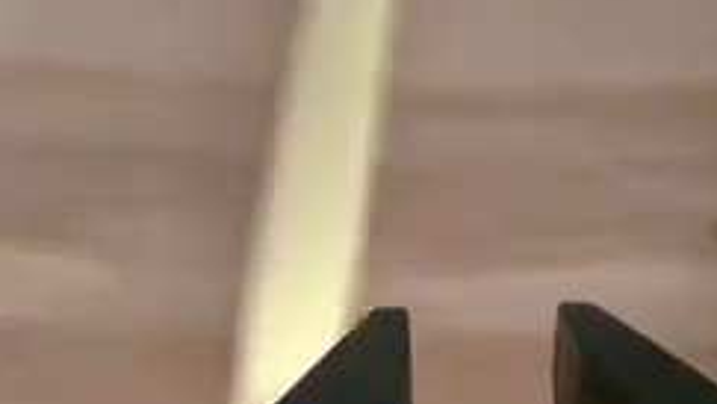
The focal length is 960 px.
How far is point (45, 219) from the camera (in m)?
0.17
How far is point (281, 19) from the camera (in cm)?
16.1
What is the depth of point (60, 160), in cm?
16.6
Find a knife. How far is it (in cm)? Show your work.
Location: (299, 296)
Opposite edges: (292, 29), (391, 42)
Apparent size = sqrt((391 - 292)^2 + (42 - 29)^2) = 100 px
Actual size ≈ 1.7 cm
Depth = focal length * actual size / apparent size = 960 * 1.7 / 100 = 16.3 cm
